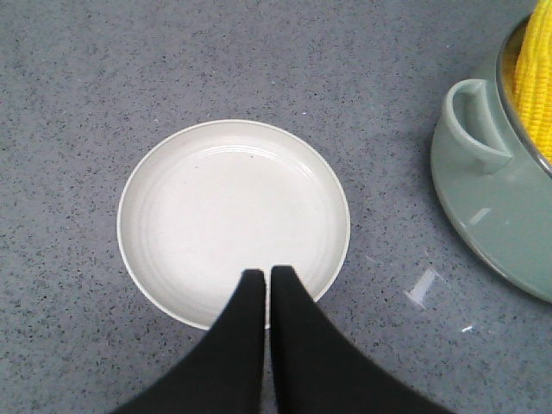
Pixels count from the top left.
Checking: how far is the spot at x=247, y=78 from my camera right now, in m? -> about 0.473 metres
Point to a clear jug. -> I can't spot any clear jug.
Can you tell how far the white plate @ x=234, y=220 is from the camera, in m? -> about 0.376 metres
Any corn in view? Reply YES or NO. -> YES
